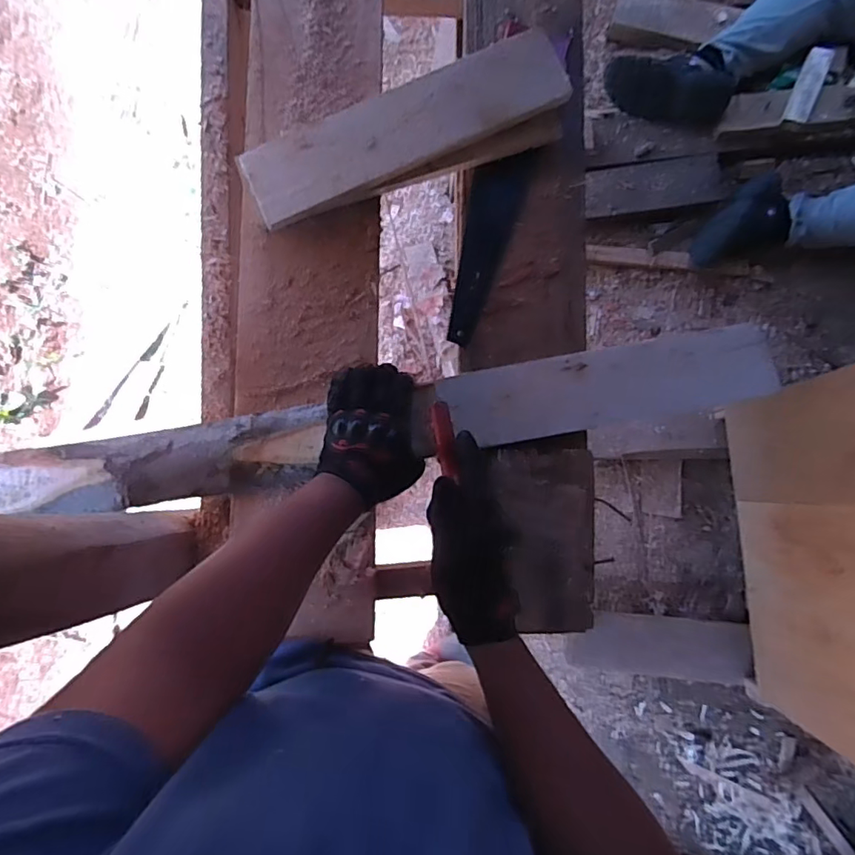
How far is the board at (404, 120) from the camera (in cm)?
63.0
